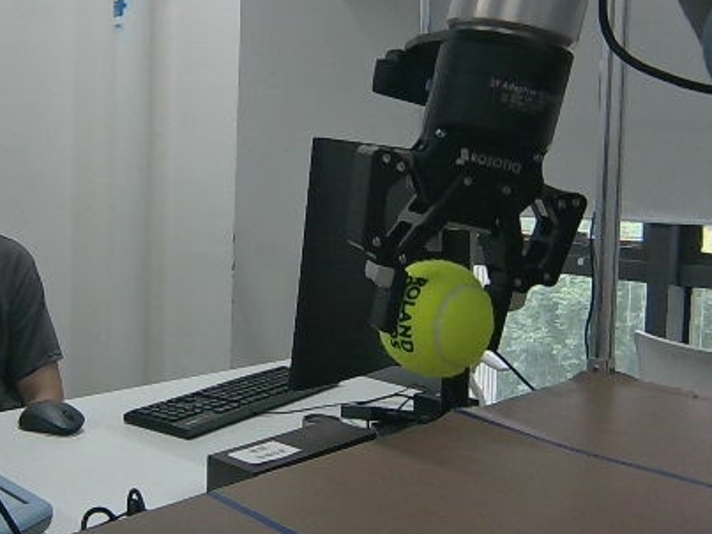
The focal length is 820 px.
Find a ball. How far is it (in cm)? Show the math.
Pixel: (446, 320)
Endpoints: (420, 374), (463, 267)
Size in the image = √((463 - 420)² + (374 - 267)²) = 115 px
True size ≈ 6.4 cm
Depth = focal length · true size / size in the image = 820 · 6.4 / 115 = 45.6 cm
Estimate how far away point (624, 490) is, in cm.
79.5
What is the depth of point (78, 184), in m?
2.619
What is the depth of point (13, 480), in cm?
104.9
